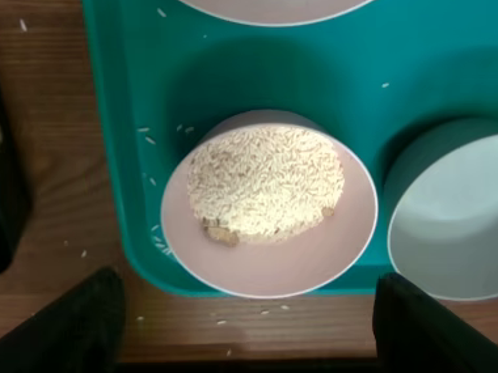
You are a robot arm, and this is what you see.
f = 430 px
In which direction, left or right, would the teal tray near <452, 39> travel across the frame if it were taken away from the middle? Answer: right
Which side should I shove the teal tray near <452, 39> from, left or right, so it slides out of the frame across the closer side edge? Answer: left
